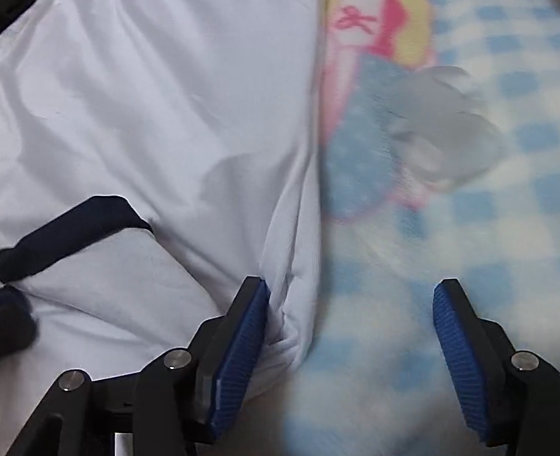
[request] Quick one: depth of the spot at (138, 34)?
[reply] About 222 millimeters.
[request] Quick one: depth of the spot at (472, 193)?
[reply] About 113 millimeters.
[request] Quick one: depth of the spot at (243, 131)?
[reply] About 150 millimeters.
[request] Quick one: depth of the spot at (514, 217)?
[reply] About 101 millimeters.
[request] Quick one: depth of the spot at (526, 249)?
[reply] About 95 millimeters.
[request] Quick one: depth of the spot at (281, 96)?
[reply] About 149 millimeters.
[request] From the camera, how far is the spot at (33, 143)?
[reply] About 187 millimeters.
